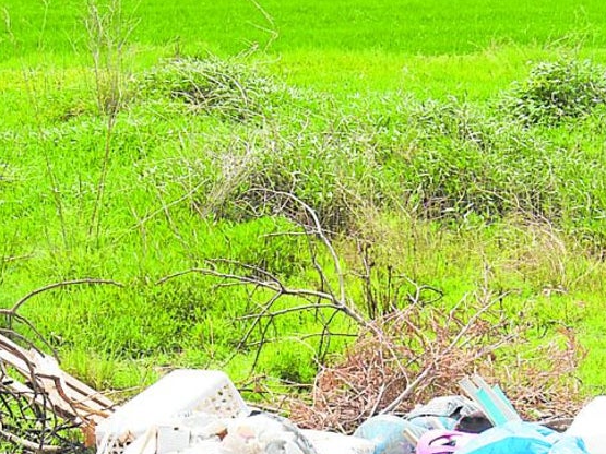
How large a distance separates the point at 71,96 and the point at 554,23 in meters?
12.4

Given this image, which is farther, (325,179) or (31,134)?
(31,134)

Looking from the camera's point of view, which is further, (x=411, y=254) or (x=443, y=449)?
(x=411, y=254)

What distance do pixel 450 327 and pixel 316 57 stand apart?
1292cm

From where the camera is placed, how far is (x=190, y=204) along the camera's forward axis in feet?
31.9

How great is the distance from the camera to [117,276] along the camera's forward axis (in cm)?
844

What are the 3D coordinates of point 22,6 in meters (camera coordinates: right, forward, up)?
(-5.92, 26.98, 4.65)

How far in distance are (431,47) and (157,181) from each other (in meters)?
11.2

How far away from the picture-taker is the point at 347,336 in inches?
285

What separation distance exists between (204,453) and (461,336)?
1.65 meters

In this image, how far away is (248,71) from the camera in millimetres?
12993

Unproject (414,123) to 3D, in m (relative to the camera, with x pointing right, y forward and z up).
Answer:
(0.93, 10.54, 0.86)

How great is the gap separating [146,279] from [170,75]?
17.9 feet

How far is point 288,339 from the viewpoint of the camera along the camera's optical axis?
24.2 ft

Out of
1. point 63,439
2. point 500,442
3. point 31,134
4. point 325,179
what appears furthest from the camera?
point 31,134

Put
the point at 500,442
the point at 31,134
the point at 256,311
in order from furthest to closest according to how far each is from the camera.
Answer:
the point at 31,134, the point at 256,311, the point at 500,442

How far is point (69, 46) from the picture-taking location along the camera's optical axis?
2031 centimetres

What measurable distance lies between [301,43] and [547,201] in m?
12.0

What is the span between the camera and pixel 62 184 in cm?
1081

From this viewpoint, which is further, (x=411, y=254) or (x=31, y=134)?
(x=31, y=134)

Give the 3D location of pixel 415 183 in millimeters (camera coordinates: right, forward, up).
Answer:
(889, 9954, 339)

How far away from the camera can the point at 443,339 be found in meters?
6.04

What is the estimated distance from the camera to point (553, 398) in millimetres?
6115
